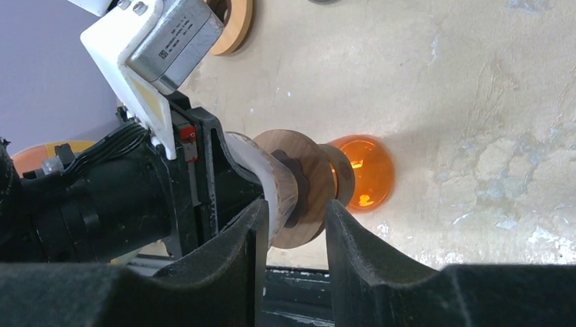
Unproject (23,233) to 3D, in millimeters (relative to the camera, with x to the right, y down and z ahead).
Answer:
(-113, 30, 147)

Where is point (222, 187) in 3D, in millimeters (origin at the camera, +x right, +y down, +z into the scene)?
(-39, 14, 202)

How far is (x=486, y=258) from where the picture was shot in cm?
31.1

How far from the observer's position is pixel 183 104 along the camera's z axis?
7.98 inches

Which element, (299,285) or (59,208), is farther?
(299,285)

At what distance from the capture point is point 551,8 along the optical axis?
0.272m

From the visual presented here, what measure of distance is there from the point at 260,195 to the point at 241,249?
0.127 m

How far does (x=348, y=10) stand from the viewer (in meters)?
0.390

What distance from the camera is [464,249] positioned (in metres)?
0.323

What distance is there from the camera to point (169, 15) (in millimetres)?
145

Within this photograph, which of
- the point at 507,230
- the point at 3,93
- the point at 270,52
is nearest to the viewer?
the point at 507,230

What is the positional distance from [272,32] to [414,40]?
0.198 metres

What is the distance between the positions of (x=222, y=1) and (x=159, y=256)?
484mm

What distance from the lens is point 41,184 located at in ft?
0.513

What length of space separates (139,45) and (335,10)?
1.021ft

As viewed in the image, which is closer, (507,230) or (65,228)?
(65,228)

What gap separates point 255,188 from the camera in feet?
0.703

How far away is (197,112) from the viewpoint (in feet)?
0.610

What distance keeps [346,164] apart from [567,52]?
0.201 m

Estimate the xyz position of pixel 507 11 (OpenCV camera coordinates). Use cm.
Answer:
(19.3, -13.4, 29.2)

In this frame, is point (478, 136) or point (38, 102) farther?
point (38, 102)

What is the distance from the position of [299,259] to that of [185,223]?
29.8 cm

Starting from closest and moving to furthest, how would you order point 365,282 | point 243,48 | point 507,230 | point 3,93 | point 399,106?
1. point 365,282
2. point 507,230
3. point 399,106
4. point 243,48
5. point 3,93
